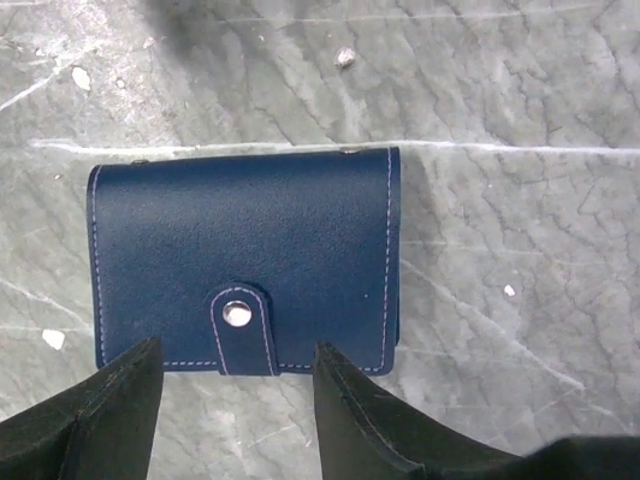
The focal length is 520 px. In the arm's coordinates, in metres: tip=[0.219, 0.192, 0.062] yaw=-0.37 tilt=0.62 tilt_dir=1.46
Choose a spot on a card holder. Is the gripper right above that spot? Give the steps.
Card holder: at (243, 243)
Going straight down, the gripper lands at: (252, 321)
Gap right in the image ≈ -0.003 m
Gap up in the image ≈ 0.025 m
Image right, in the arm's axes = (cos(yaw), sin(yaw)) = (cos(-0.37), sin(-0.37)) = (0.932, -0.362)
Image up, in the arm's axes = (-sin(yaw), cos(yaw)) = (0.362, 0.932)
Move = gap right × image right + gap up × image up = -0.003 × (0.932, -0.362) + 0.025 × (0.362, 0.932) = (0.006, 0.024) m
Target = tip + move = (0.219, 0.192) + (0.006, 0.024) = (0.225, 0.216) m
Distance to move = √(0.006² + 0.024²) = 0.025 m
Lined up (within 0.02 m)? 0.025 ≥ 0.02, so no
